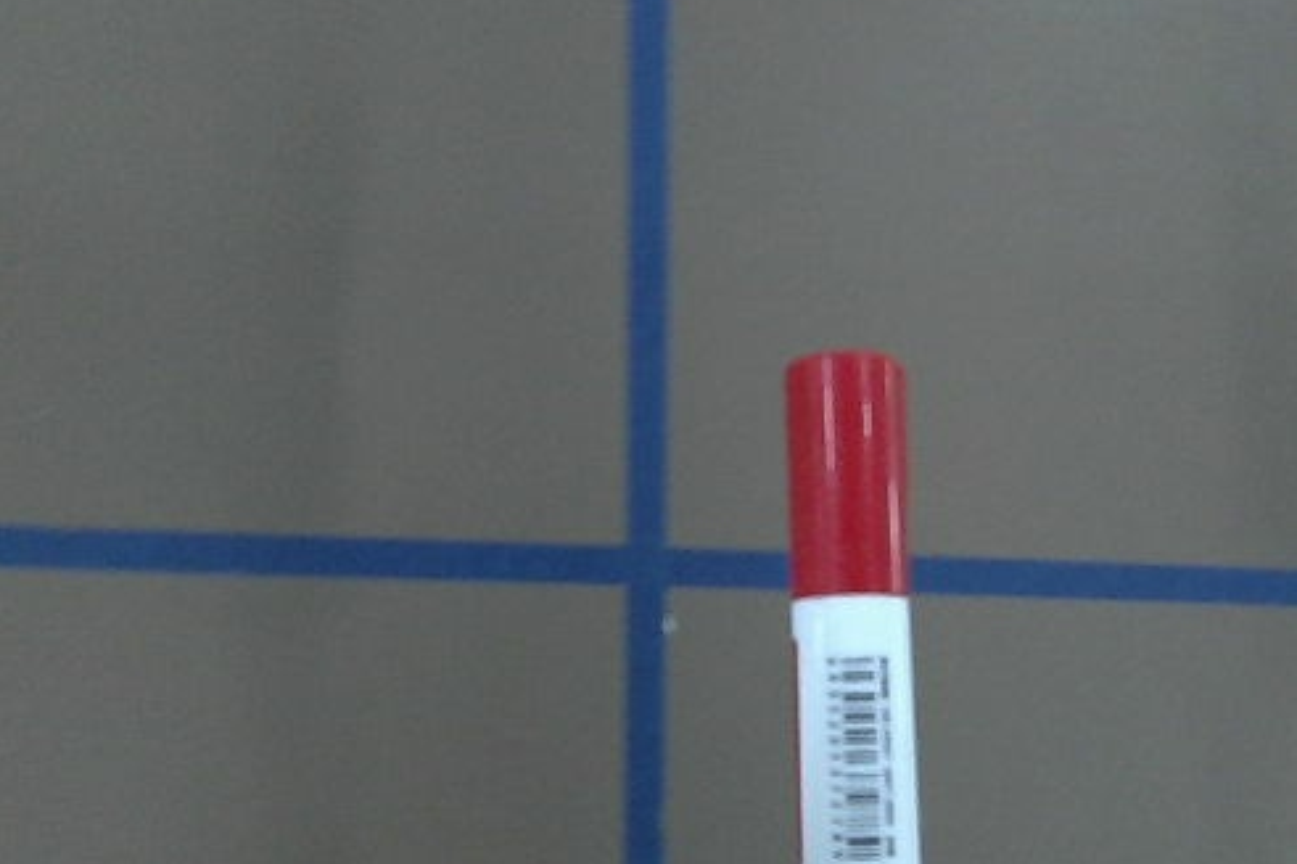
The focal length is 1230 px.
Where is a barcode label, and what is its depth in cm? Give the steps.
Position in the image: (859, 680)
Opposite edges: (856, 655), (863, 859)
Apparent size = sqrt((863 - 856)**2 + (859 - 655)**2) = 204 px
True size ~ 2.3 cm
Distance from the camera = focal length * true size / apparent size = 1230 * 2.3 / 204 = 13.9 cm
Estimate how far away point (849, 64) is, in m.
0.32
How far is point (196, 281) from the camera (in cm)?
29.2
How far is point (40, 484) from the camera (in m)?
0.29
